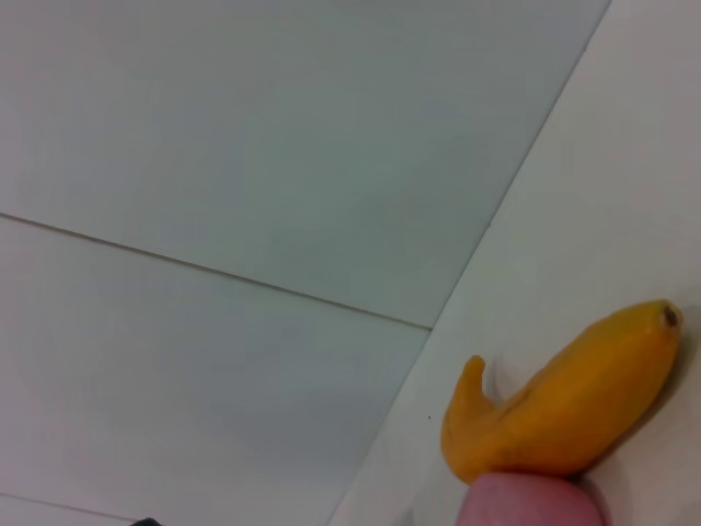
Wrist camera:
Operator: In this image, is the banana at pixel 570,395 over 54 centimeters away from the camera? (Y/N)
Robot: N
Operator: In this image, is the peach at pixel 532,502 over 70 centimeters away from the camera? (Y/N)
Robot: N
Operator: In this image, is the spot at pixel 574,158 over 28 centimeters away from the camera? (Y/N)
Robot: Y
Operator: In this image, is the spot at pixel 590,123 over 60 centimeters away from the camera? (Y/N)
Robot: N
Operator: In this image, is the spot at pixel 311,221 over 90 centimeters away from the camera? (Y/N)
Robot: N
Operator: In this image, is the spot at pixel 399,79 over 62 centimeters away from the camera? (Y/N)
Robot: N
